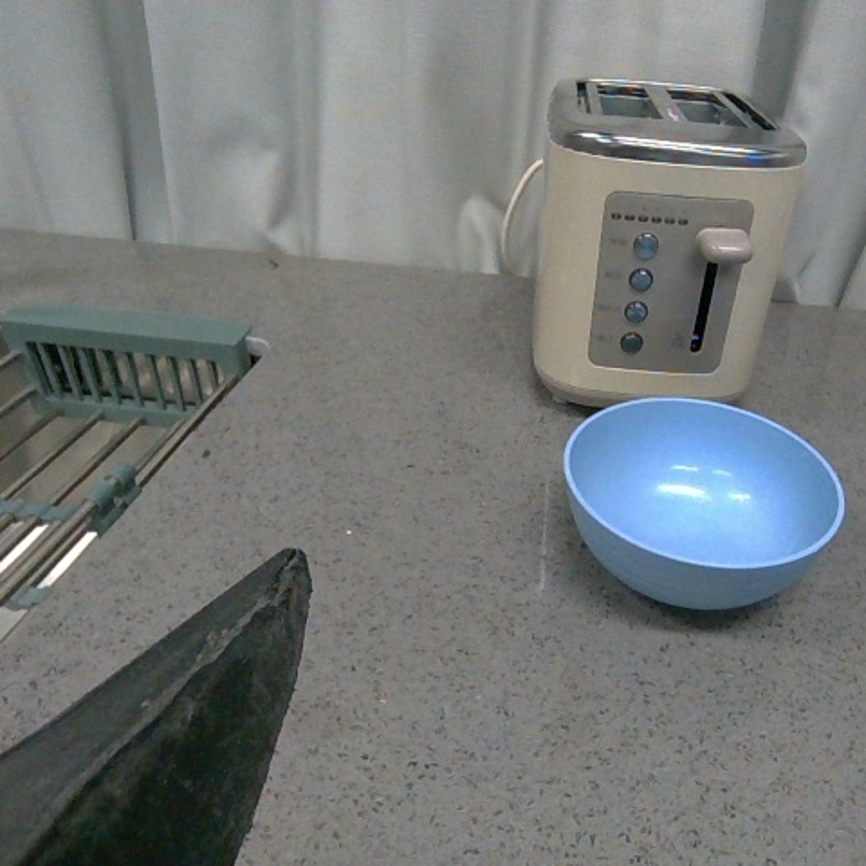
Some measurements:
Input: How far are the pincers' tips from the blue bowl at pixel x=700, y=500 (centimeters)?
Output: 32.6
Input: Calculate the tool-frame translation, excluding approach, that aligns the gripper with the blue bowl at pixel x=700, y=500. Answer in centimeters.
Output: right: 8.7 / down: 16.9
